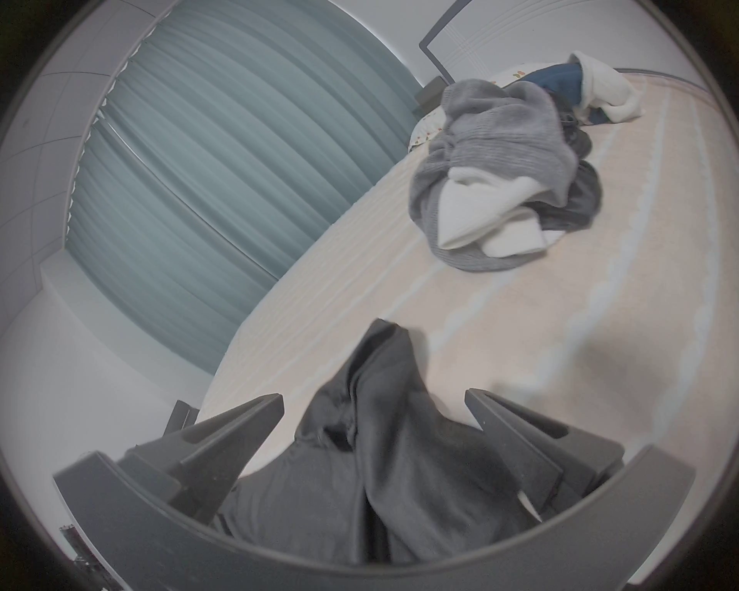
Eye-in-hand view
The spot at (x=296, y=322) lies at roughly 432 millimeters from the camera.
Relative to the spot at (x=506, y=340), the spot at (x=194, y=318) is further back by 1394 millimeters.
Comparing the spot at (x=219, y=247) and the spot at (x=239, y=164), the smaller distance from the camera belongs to the spot at (x=239, y=164).
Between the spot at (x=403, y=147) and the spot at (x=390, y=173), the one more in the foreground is the spot at (x=390, y=173).
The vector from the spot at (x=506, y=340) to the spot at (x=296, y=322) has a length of 405 millimeters.
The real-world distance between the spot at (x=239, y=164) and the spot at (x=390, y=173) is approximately 997 millimeters.
